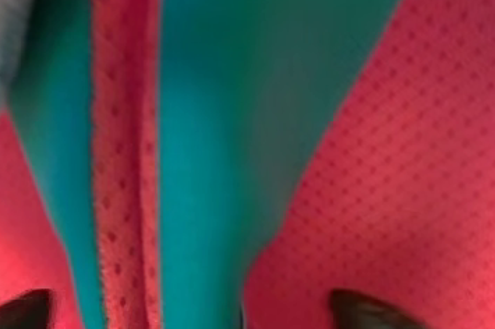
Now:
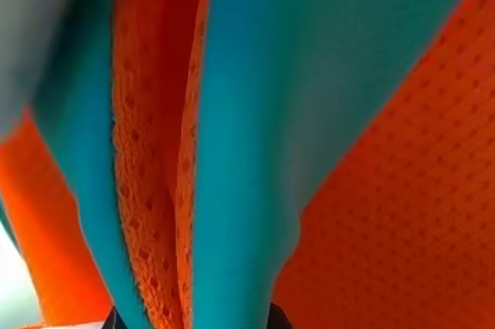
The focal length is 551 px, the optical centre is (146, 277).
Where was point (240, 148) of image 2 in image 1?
moved
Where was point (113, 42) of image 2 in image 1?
moved
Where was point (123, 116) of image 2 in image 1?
moved
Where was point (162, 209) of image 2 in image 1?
moved
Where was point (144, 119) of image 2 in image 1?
moved
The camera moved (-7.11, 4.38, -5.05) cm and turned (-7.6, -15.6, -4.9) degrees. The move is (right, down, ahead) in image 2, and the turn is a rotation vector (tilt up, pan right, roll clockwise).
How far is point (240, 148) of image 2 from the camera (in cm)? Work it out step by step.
Match in image 1: it moved, so can't triangulate
Depth by eye ~ 6.7 cm
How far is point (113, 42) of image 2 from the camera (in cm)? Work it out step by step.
Match in image 1: it moved, so can't triangulate
Depth by eye ~ 6.5 cm
